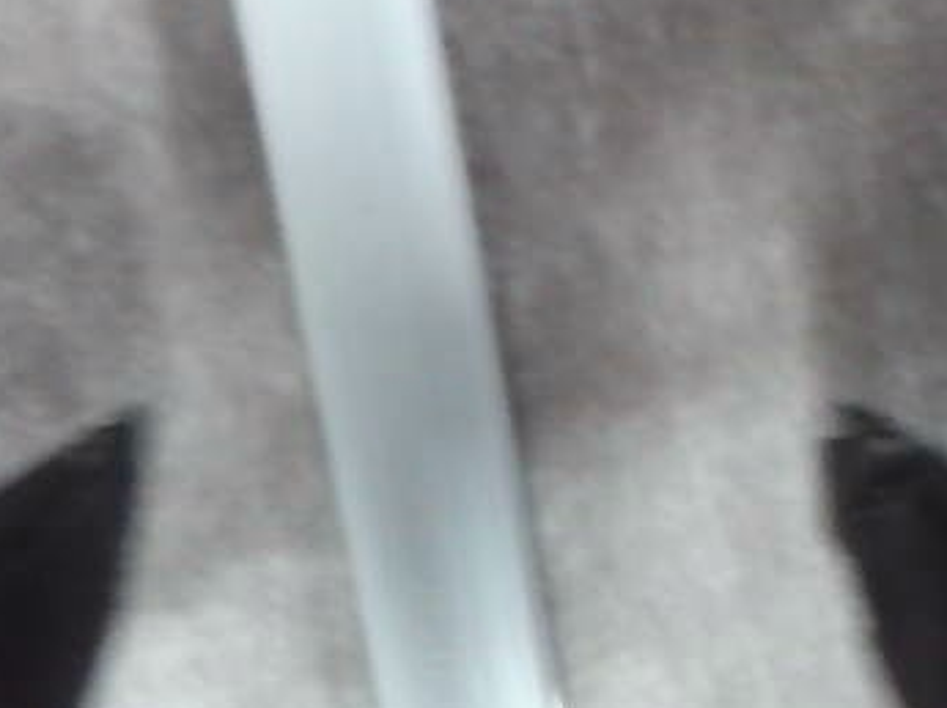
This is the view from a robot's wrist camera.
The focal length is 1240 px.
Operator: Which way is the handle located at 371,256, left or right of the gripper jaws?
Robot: left
